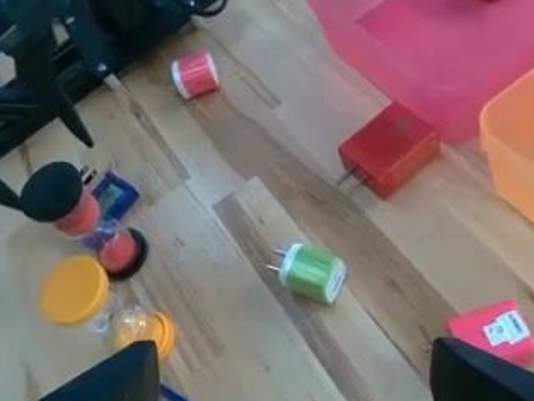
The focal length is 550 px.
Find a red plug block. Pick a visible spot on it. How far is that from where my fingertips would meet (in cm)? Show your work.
Where the fingertips would meet: pixel (305, 358), depth: about 10.9 cm
Red plug block: pixel (391, 147), depth: about 38.4 cm
Ahead = object depth - fingertip depth = 38.4 - 10.9 = 27.5 cm
Right of the fingertips: about 8.7 cm
Down from the fingertips: about -10.0 cm
Straight-line distance = sqrt(ahead^2 + right^2 + down^2) = sqrt(27.5^2 + 8.7^2 + (-10.0)^2) = 30.5 cm
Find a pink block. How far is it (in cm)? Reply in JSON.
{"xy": [493, 330], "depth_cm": 29.9}
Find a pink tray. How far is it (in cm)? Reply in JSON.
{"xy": [441, 45], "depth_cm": 44.2}
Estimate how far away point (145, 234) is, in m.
0.459
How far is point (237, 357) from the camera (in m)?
0.381
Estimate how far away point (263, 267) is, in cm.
40.7
